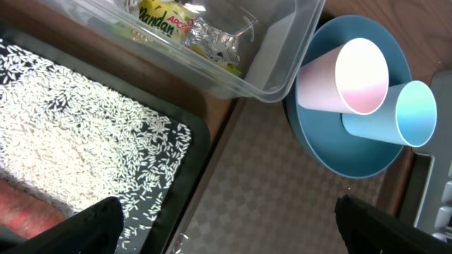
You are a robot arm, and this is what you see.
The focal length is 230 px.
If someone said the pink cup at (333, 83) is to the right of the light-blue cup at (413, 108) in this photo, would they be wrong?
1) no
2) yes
2

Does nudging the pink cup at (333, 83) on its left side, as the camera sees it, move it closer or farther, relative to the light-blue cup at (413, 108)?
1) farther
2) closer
2

